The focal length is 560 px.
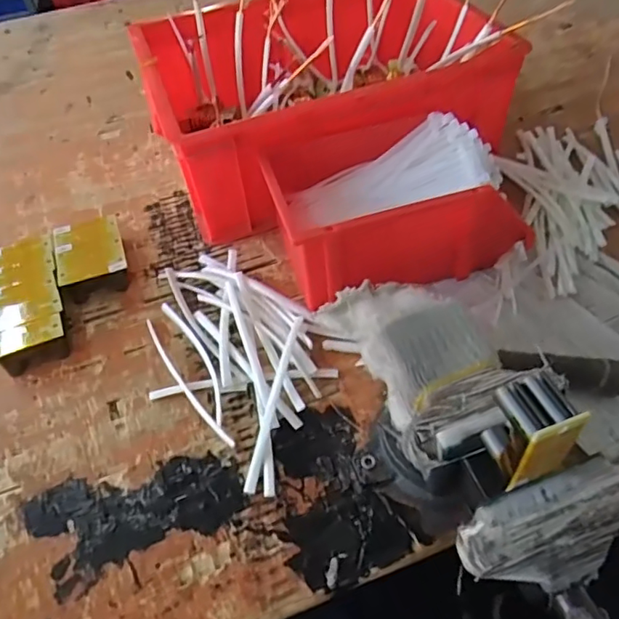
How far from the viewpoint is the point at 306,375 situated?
51.6 centimetres

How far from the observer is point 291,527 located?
1.425 ft

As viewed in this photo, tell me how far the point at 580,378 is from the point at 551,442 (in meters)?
0.236

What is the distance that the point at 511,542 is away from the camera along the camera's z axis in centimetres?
29.8

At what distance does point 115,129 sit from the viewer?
33.76 inches

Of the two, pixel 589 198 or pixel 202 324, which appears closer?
pixel 202 324

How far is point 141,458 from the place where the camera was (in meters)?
0.478

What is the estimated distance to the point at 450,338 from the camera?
0.400 metres

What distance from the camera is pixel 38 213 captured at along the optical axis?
2.383 feet

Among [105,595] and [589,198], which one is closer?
[105,595]

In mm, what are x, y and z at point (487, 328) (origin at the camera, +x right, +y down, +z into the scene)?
(174, 18, 544)

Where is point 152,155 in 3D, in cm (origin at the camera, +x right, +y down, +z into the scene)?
(-22.6, -22.0, 80.0)

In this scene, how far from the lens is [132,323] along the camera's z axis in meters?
0.585

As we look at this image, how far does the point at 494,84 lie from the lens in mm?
653

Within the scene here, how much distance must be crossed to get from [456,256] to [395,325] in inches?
7.74

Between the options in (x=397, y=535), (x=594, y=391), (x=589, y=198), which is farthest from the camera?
(x=589, y=198)

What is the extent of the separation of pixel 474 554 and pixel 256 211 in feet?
1.481

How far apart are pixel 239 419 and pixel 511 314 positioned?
285 millimetres

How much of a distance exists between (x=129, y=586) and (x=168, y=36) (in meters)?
0.653

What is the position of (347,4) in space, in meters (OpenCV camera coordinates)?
(0.057, -0.454, 0.831)

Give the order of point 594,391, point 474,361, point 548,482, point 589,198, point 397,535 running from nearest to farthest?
point 548,482
point 474,361
point 397,535
point 594,391
point 589,198

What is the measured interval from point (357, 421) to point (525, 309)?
0.698 ft

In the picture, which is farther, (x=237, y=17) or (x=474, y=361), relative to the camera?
(x=237, y=17)
